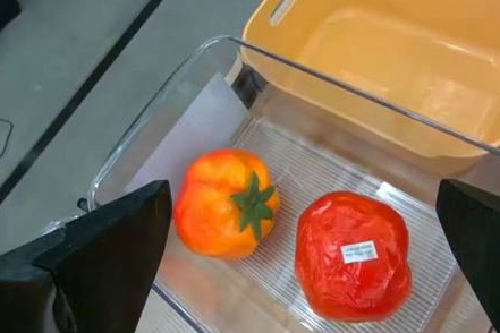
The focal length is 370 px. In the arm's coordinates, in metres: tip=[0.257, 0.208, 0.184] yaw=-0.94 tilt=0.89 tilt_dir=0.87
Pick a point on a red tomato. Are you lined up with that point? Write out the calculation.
Red tomato: at (353, 254)
Spot straight below the gripper: (347, 266)
Error right in the image ≈ 0.005 m
Error up in the image ≈ 0.006 m
Image right, in the arm's axes = (cos(yaw), sin(yaw)) = (cos(-0.94), sin(-0.94)) = (0.590, -0.808)
Image up, in the arm's axes = (-sin(yaw), cos(yaw)) = (0.808, 0.590)
Move = error right × image right + error up × image up = 0.005 × (0.590, -0.808) + 0.006 × (0.808, 0.590) = (0.008, -0.001) m
Target = tip + move = (0.257, 0.208) + (0.008, -0.001) = (0.265, 0.207) m
Length of the move = √(0.008² + (-0.001)²) = 0.008 m
Lined up (within 0.02 m)? 0.008 < 0.02, so yes
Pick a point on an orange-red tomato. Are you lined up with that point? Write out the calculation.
Orange-red tomato: at (226, 203)
Spot straight below the gripper: (347, 266)
Error right in the image ≈ -0.075 m
Error up in the image ≈ 0.043 m
Image right, in the arm's axes = (cos(yaw), sin(yaw)) = (cos(-0.94), sin(-0.94)) = (0.590, -0.808)
Image up, in the arm's axes = (-sin(yaw), cos(yaw)) = (0.808, 0.590)
Move = error right × image right + error up × image up = -0.075 × (0.590, -0.808) + 0.043 × (0.808, 0.590) = (-0.010, 0.086) m
Target = tip + move = (0.257, 0.208) + (-0.010, 0.086) = (0.247, 0.294) m
Length of the move = √((-0.010)² + 0.086²) = 0.087 m
Lined up (within 0.02 m)? 0.087 ≥ 0.02, so no
